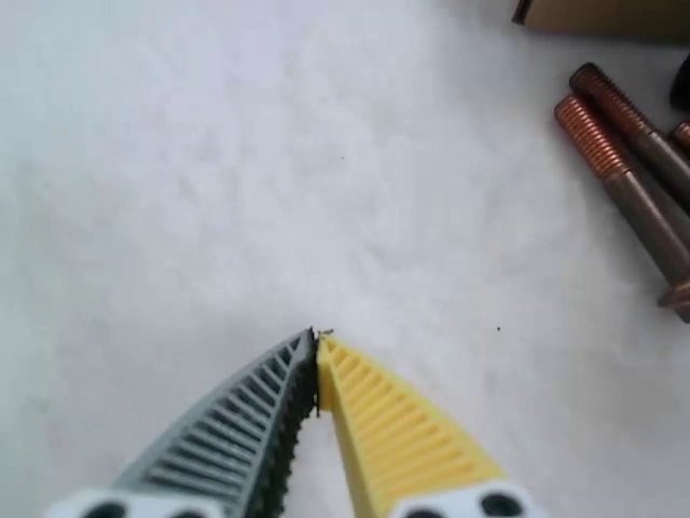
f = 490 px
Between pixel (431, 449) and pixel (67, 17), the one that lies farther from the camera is pixel (67, 17).
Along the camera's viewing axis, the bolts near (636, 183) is 0.142 metres out.
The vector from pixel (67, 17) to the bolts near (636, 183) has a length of 0.207 metres.
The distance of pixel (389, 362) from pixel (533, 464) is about 0.049 metres.
